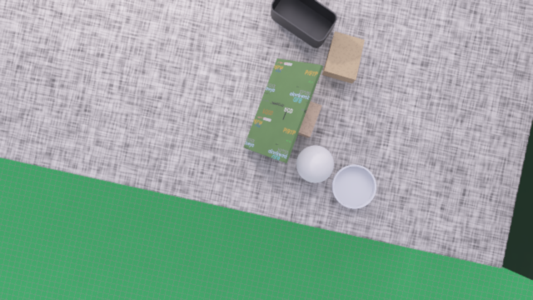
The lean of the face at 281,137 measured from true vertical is 45°.
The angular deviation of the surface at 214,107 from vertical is 90°.
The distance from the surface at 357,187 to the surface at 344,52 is 250 millimeters.
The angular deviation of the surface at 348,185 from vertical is 90°.
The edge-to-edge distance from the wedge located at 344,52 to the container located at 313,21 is 5 millimeters.
